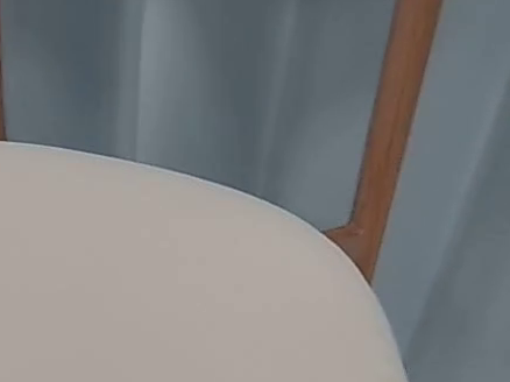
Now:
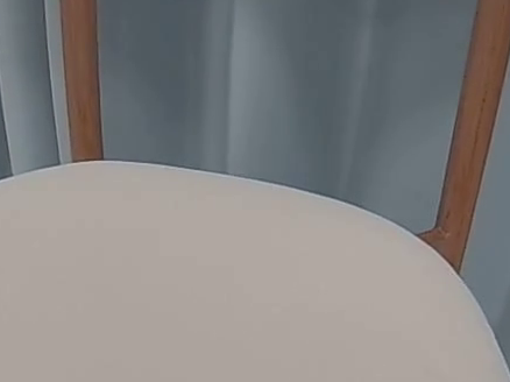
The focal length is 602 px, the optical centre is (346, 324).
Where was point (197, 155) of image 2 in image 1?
[107, 137]
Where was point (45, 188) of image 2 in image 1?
out of view
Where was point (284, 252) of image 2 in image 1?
[178, 246]
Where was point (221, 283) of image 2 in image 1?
[106, 279]
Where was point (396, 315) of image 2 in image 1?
[290, 318]
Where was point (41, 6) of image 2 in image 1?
out of view
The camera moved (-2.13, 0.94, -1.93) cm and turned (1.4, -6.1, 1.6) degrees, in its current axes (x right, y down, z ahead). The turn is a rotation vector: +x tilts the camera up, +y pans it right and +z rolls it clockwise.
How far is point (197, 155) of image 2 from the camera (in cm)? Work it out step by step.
In image 1: (107, 137)
Lens distortion: too large to triangulate
Estimated depth ~ 56.8 cm
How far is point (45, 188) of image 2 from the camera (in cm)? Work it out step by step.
In image 1: out of view, so can't triangulate
Estimated depth ~ 36.1 cm
